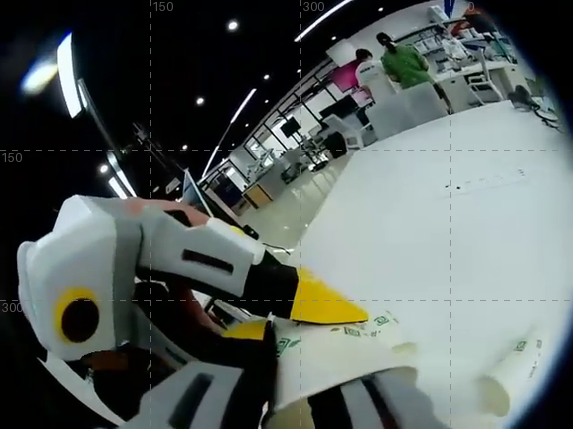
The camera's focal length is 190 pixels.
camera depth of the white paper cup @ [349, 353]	6 cm
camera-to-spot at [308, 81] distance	405 cm
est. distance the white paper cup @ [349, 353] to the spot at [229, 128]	577 cm
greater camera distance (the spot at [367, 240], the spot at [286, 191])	the spot at [286, 191]
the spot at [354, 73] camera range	180 cm
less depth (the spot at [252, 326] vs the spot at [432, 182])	the spot at [252, 326]
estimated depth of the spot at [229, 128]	470 cm
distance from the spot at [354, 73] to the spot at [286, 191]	345 cm
